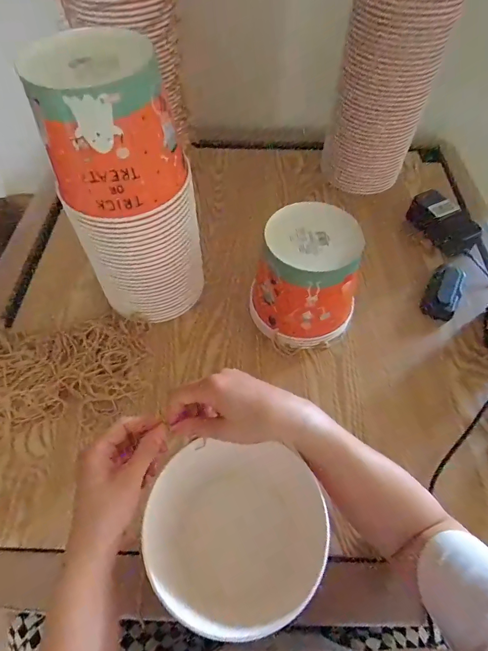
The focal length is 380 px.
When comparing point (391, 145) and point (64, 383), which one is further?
point (391, 145)

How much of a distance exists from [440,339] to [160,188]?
0.466 m

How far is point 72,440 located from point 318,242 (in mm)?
415

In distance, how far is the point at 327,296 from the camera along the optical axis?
499 millimetres

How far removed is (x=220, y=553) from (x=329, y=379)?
268 millimetres

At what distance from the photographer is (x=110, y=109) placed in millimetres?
348

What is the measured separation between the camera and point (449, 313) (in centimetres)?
60.4

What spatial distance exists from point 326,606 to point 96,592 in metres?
0.259

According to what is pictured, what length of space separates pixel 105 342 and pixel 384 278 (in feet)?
1.547

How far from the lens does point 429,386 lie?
54.9 cm

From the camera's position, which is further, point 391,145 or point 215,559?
point 391,145

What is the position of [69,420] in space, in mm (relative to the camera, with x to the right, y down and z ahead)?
(-235, 127, 509)

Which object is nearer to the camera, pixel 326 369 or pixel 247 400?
pixel 247 400

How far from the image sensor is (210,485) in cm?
46.5

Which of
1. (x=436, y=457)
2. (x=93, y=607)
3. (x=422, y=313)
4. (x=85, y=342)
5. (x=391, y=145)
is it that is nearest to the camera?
(x=93, y=607)

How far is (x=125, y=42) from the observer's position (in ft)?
1.172

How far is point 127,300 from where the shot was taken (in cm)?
56.2

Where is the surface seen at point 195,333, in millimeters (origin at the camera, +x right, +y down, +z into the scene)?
(-76, 12, 600)

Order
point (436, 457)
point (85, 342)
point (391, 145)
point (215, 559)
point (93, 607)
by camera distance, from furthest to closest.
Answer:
point (391, 145)
point (85, 342)
point (436, 457)
point (215, 559)
point (93, 607)

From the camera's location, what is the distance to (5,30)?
0.787 meters

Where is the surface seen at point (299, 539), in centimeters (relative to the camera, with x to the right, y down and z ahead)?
(6.4, 24.8, 44.0)

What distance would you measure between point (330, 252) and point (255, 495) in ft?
1.048

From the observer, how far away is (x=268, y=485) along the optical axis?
1.512 feet
